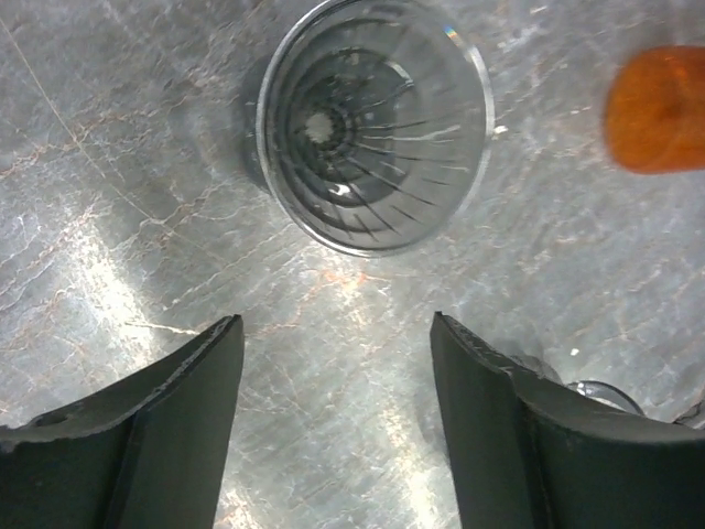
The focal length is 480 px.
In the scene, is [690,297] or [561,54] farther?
[690,297]

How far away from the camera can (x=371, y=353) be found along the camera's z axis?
32.2 centimetres

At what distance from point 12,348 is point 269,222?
0.146 metres

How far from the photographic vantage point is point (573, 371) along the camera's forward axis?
0.407 meters

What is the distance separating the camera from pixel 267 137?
0.597ft

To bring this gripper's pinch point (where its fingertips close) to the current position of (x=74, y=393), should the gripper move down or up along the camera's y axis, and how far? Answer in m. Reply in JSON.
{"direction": "down", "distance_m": 0.051}

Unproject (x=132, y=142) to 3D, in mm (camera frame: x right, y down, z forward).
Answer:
(-109, -60, 233)

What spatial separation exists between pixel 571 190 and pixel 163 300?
290 mm

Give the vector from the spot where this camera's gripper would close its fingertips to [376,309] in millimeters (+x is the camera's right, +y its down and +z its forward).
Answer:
(20, 10, 165)

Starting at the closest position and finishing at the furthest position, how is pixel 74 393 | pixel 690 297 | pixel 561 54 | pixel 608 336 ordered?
1. pixel 74 393
2. pixel 561 54
3. pixel 608 336
4. pixel 690 297

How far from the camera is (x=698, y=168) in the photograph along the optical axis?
322mm

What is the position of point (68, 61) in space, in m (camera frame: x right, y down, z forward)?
(-0.130, -0.093, 0.214)

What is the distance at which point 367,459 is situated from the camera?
34.5cm

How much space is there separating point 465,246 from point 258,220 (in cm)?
14.4

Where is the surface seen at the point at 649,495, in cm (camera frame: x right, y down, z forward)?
(3.1, 2.4, 5.0)

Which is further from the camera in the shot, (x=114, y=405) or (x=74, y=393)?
(x=74, y=393)

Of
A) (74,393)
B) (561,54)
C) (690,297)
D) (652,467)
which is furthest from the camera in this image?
(690,297)

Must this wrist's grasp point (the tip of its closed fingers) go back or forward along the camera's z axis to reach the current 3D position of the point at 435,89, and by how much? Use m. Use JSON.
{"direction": "forward", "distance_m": 0.068}

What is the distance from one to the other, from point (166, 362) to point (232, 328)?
33 millimetres

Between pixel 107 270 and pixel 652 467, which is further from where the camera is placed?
pixel 107 270

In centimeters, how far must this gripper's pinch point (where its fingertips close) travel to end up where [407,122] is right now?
12.9

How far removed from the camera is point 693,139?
0.990 ft

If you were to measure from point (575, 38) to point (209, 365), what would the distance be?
328 millimetres

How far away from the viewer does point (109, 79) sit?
222 millimetres

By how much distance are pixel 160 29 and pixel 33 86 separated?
2.49 inches

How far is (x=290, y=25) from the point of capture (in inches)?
9.73

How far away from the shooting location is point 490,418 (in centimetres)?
9.1
